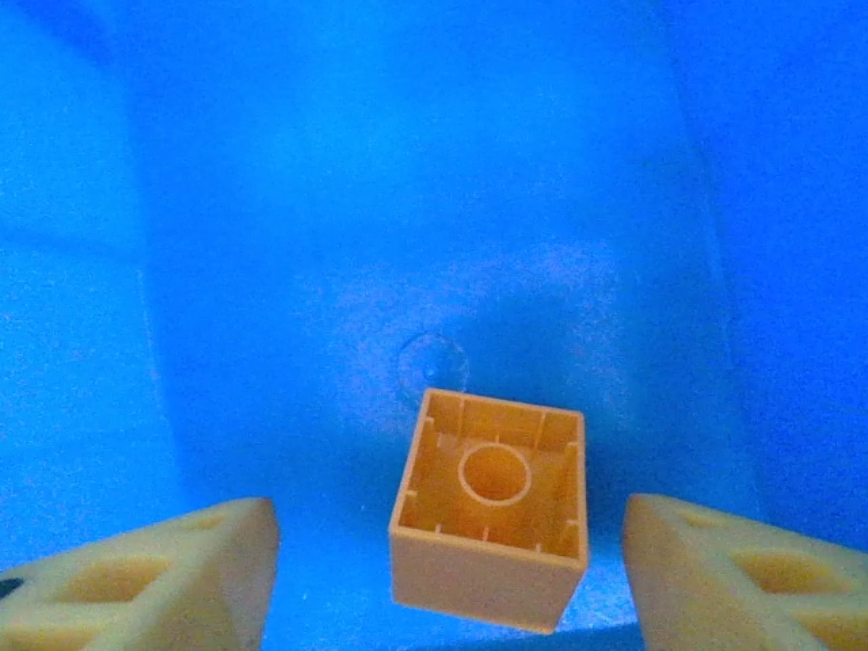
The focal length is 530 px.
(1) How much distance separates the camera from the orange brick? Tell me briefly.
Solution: 9.0cm, roughly.
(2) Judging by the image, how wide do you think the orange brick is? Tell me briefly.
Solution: roughly 3.0cm
